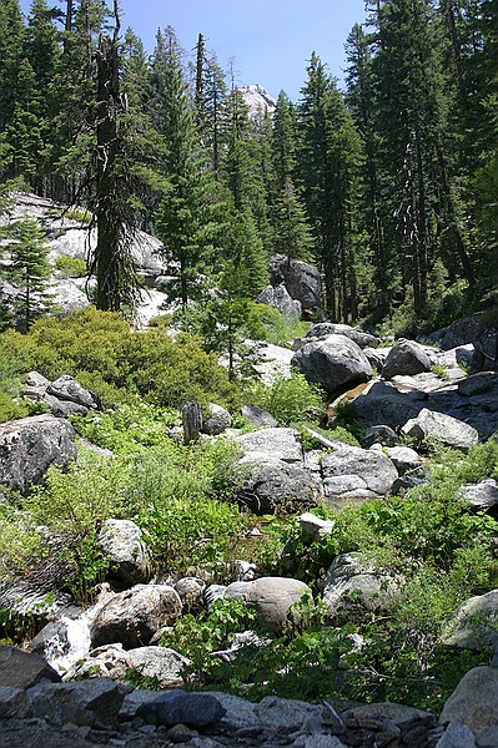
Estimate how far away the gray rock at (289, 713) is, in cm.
372.3
